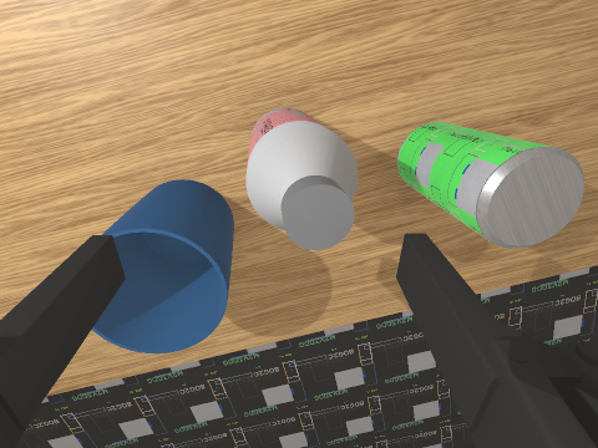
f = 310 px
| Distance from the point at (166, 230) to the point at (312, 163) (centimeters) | 10.1 centimetres |
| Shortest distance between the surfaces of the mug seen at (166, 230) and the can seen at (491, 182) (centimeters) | 16.2 centimetres |
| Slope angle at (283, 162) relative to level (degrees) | 60° |
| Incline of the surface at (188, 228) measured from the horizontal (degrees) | 89° |
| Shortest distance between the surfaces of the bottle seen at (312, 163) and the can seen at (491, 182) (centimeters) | 7.4 centimetres |
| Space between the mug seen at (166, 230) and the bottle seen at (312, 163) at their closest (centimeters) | 4.4 centimetres |
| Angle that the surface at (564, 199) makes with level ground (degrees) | 0° |
